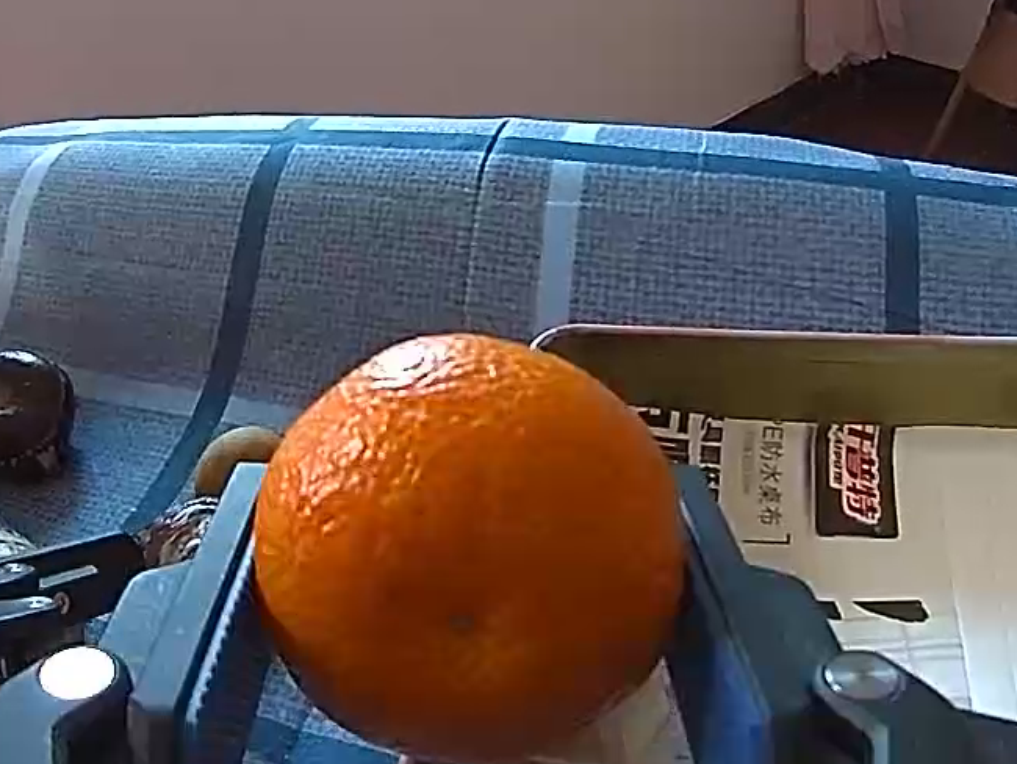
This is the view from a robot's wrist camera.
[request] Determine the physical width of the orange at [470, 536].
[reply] About 4.5 cm.
